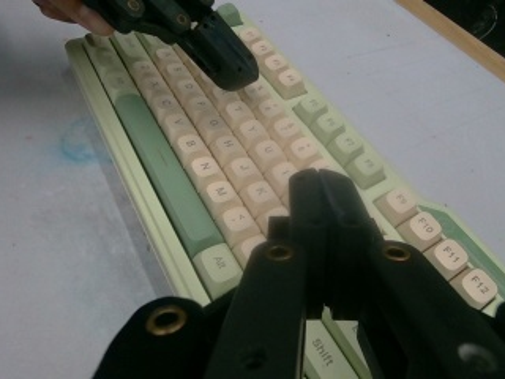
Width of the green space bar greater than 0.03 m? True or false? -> False
